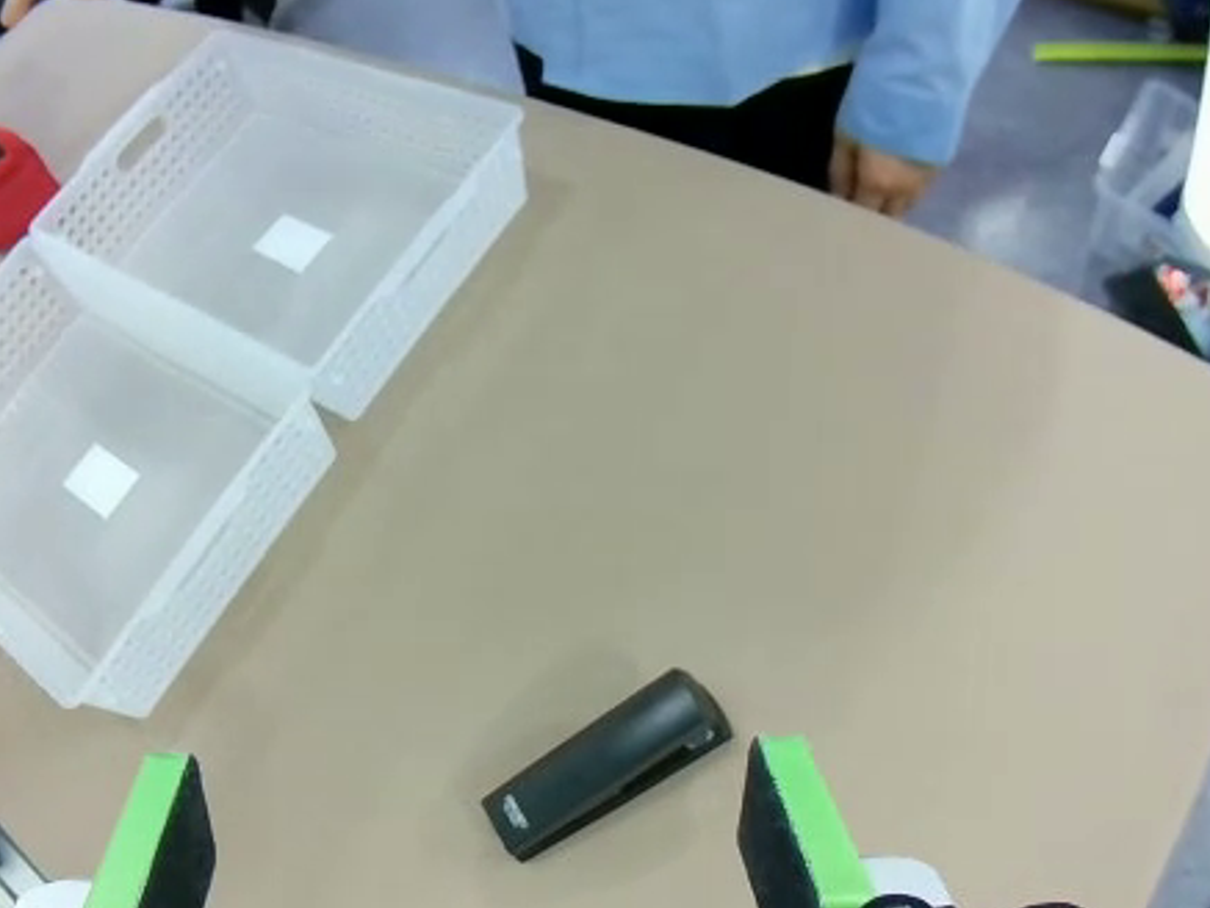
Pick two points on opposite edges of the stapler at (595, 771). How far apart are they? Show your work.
Physical size: about 11.6 cm
Opposite edges: (495, 835), (713, 696)
Size in the image = sqrt((713 - 495)^2 + (835 - 696)^2) = 259 px
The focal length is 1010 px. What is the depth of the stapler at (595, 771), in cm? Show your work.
Depth = focal length * physical size / size in the image = 1010 * 11.6 / 259 = 45.2 cm
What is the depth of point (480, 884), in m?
0.464
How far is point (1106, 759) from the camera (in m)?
0.406
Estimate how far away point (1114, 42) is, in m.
1.700
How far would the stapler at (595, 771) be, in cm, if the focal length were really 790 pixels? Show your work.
Depth = focal length * physical size / size in the image = 790 * 11.6 / 259 = 35.4 cm
